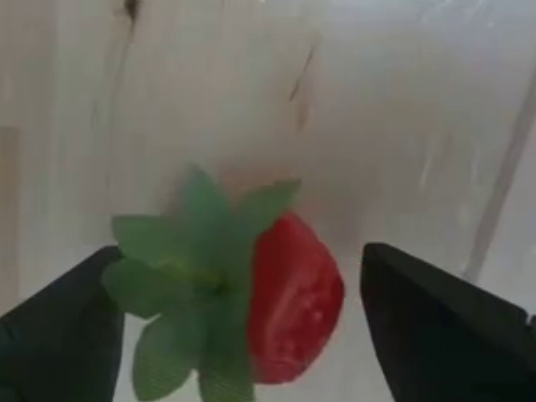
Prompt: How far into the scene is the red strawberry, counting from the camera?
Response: 9.5 centimetres

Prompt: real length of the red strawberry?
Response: 2.7 centimetres

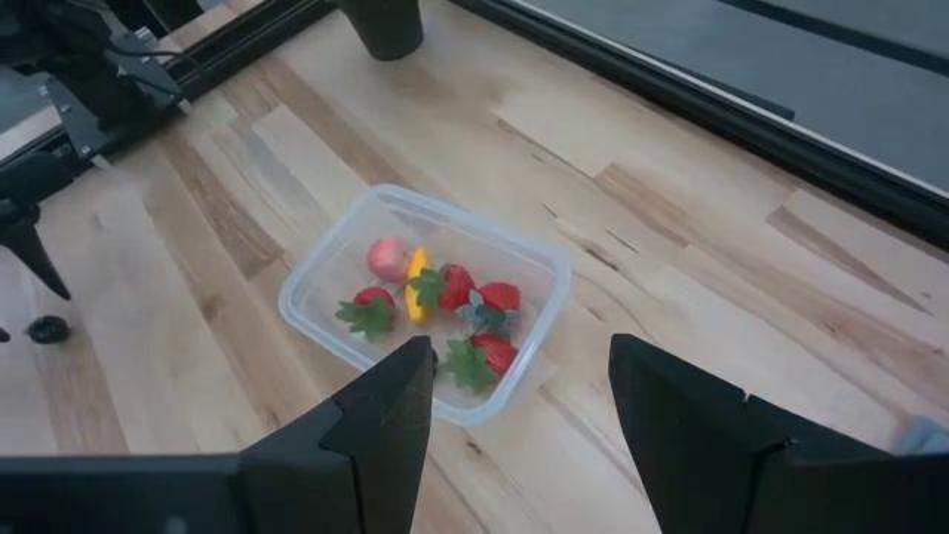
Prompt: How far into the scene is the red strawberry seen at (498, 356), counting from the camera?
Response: 29.8 centimetres

